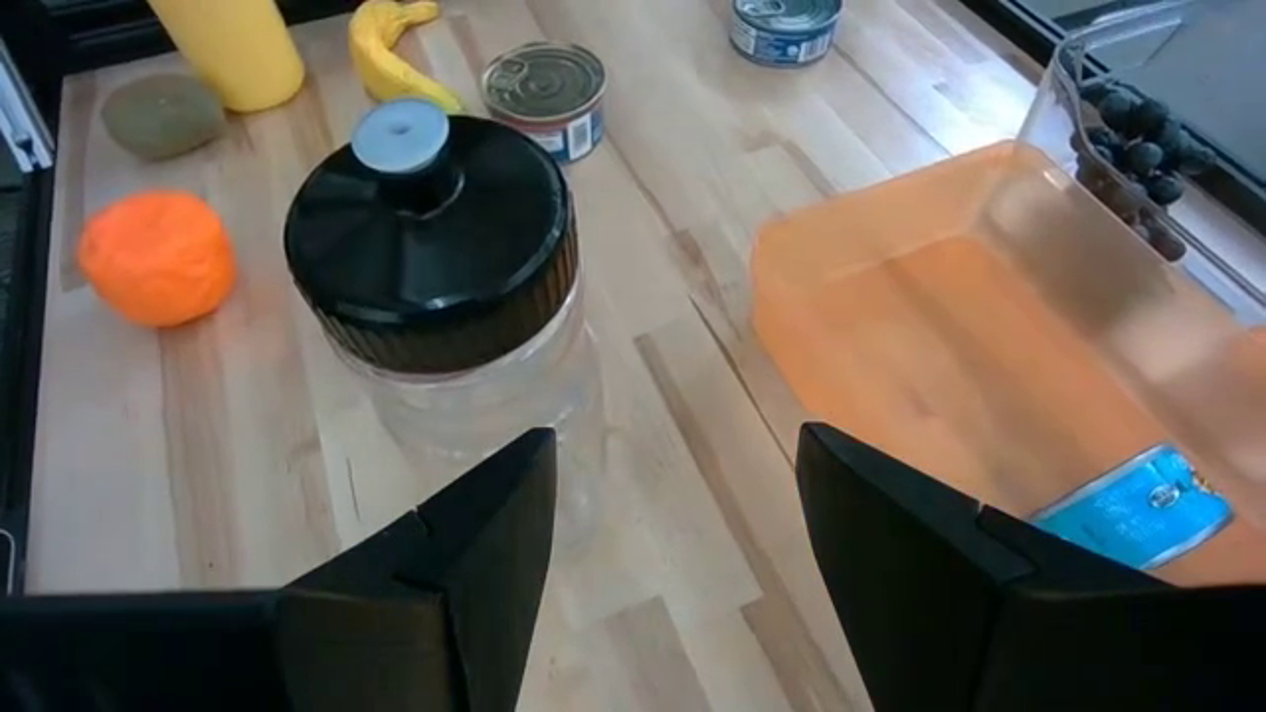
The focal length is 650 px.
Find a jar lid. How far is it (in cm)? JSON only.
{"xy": [432, 260], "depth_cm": 13.4}
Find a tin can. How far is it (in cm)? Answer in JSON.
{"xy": [542, 82], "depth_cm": 43.4}
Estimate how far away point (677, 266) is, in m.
0.402
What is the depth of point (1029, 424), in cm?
34.1
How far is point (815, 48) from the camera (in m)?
0.502
